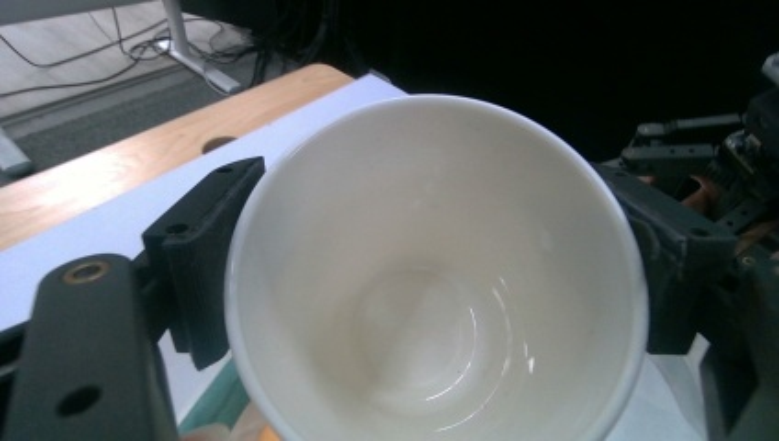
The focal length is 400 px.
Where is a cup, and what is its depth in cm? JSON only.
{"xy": [432, 276], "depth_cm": 12.1}
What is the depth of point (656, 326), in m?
0.07
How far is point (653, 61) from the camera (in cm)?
89.1
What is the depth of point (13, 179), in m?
1.16
